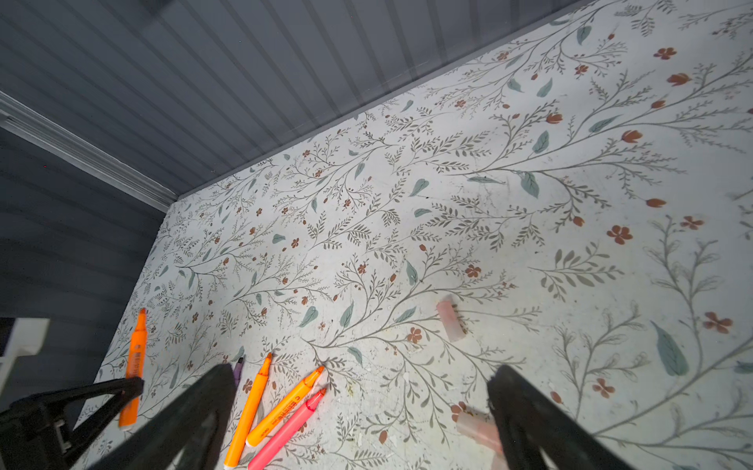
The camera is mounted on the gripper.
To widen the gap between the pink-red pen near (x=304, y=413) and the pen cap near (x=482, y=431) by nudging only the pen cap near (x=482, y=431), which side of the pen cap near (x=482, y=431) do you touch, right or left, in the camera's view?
left
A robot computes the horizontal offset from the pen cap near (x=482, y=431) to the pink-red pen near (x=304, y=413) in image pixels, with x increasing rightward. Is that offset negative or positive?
negative
